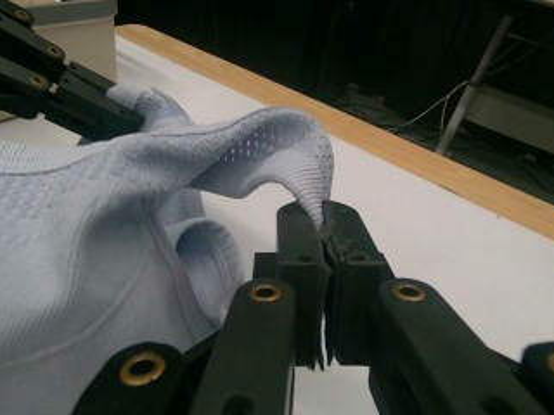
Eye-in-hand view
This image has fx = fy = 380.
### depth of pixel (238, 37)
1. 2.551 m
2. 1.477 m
2

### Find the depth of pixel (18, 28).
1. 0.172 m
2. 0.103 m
1

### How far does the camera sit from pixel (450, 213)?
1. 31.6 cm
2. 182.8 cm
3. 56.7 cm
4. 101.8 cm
1

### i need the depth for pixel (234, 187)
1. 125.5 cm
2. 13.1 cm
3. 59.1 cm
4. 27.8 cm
2

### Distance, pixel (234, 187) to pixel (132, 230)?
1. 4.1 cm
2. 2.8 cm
1

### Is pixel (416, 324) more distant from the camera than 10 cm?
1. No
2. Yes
1

